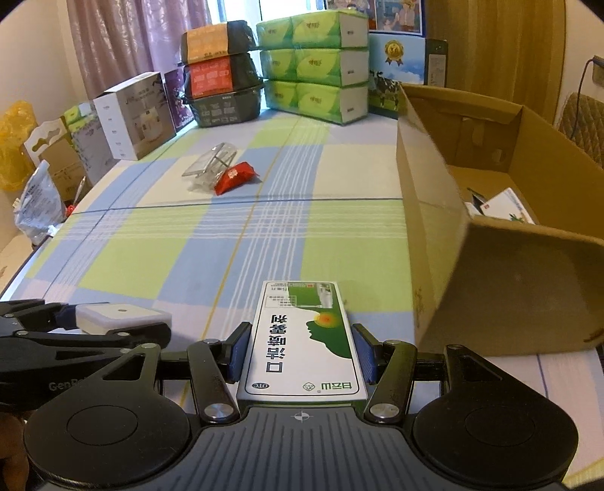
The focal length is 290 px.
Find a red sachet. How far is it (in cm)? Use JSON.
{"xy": [240, 173], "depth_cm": 39.1}
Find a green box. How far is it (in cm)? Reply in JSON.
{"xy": [278, 64], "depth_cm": 54.7}
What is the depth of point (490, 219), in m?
0.108
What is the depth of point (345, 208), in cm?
34.2
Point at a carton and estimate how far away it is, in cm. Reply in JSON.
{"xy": [133, 111], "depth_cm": 48.0}
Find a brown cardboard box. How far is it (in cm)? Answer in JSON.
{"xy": [498, 287], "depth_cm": 13.0}
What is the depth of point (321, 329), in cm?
12.9
